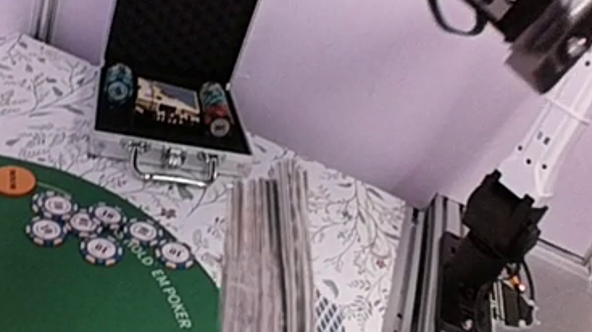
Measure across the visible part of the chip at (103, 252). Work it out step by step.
Physical size ≈ 4.0 cm
Opposite edges: (81, 252), (123, 252)
Size in the image = 123 - 81 = 42 px
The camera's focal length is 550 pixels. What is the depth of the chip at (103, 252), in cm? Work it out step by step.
Distance from the camera = focal length × physical size / size in the image = 550 × 4.0 / 42 = 52.4 cm
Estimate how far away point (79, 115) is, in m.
0.706
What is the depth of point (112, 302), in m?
0.451
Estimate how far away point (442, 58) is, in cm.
72.8
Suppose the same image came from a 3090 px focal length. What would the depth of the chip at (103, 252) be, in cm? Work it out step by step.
Distance from the camera = focal length × physical size / size in the image = 3090 × 4.0 / 42 = 294.3 cm
